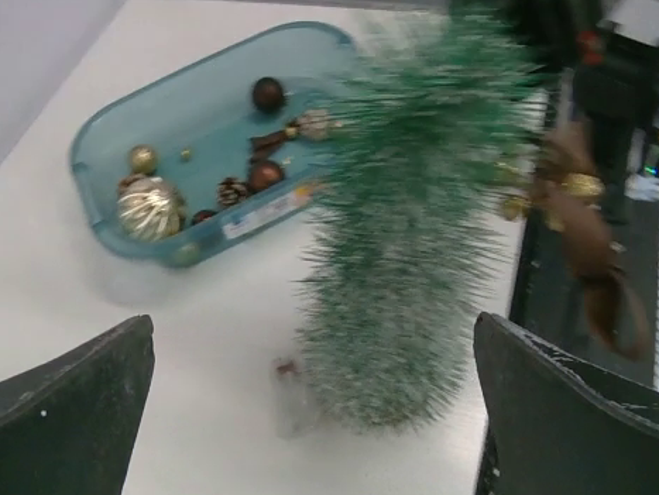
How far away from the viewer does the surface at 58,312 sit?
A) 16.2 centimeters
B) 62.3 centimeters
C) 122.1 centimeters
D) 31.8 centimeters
B
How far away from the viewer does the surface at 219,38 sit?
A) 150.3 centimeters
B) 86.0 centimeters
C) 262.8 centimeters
B
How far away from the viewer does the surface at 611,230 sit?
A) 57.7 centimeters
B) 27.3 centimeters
A
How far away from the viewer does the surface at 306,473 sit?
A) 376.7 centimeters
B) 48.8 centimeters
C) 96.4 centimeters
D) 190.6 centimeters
B
